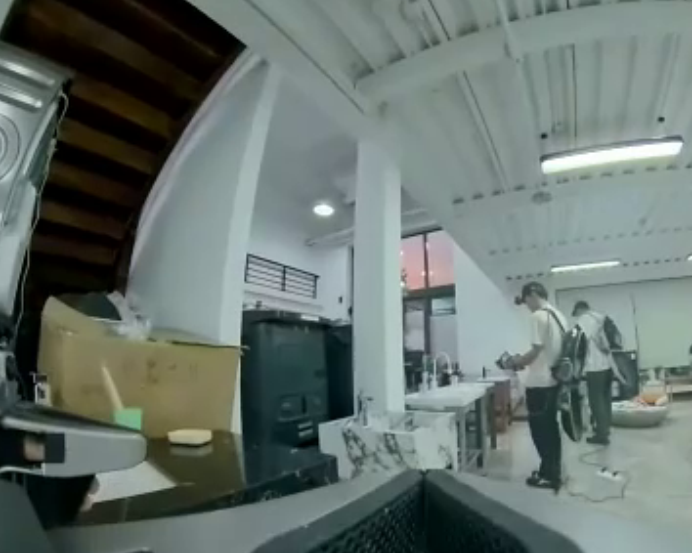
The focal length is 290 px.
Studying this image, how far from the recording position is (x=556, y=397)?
1.717 metres

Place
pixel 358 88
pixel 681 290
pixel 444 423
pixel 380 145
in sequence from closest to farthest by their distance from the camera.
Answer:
1. pixel 444 423
2. pixel 358 88
3. pixel 380 145
4. pixel 681 290

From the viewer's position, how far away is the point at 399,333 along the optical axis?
1.815 metres

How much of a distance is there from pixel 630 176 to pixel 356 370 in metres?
3.354

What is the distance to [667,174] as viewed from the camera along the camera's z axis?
1.941 m

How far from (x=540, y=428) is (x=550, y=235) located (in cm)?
327.2

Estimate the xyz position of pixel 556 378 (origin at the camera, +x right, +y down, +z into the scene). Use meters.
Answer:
(1.537, 0.732, 1.743)

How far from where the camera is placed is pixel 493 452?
8.569 ft

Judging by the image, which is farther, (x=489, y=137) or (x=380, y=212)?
(x=489, y=137)

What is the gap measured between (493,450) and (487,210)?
2.849 meters

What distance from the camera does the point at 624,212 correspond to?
2835mm

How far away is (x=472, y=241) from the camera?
403.6 cm

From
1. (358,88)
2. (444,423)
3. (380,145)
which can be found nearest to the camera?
(444,423)

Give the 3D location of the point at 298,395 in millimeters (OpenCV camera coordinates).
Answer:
(-271, 617, 1515)

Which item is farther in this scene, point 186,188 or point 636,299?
point 636,299

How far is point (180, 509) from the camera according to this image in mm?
333

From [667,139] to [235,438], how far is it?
3141mm

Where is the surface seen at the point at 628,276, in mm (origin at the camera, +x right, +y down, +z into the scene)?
(4951, -194, 3812)

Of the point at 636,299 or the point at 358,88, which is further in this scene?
the point at 636,299

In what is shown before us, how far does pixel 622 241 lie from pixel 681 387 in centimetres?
296.6

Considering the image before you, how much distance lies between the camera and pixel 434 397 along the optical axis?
192.7 cm

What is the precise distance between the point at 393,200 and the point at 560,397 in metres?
1.931

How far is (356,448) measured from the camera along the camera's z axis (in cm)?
104.0
